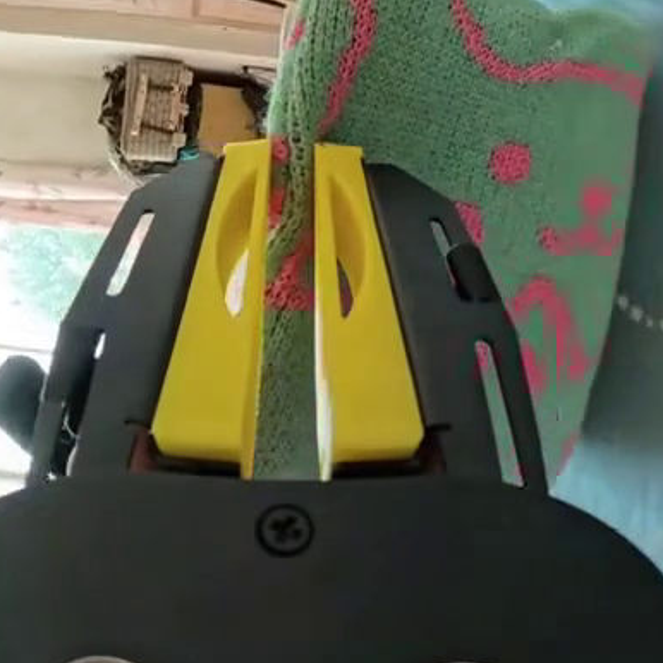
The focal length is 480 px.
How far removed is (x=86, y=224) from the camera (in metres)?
3.61

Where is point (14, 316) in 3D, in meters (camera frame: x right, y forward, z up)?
(-3.115, 4.227, -0.056)

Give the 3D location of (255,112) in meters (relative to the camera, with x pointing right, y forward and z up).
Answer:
(-0.502, 2.882, 1.412)

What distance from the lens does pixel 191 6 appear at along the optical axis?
1.80 meters

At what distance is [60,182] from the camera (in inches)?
133.72

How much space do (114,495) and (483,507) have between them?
0.04m

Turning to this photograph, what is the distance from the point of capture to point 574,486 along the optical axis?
44.2 centimetres

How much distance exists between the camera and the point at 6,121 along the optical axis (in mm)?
3104

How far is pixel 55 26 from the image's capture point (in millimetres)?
1920

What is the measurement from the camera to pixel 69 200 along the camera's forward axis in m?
3.54

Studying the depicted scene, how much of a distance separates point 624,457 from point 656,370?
0.09 metres

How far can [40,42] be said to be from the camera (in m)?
2.10

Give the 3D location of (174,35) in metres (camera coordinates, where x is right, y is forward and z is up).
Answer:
(-0.853, 2.131, 1.544)

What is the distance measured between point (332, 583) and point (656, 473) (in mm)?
416

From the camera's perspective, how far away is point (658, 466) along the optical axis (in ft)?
1.17

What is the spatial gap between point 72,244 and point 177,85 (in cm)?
225.9

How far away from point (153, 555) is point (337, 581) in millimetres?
21
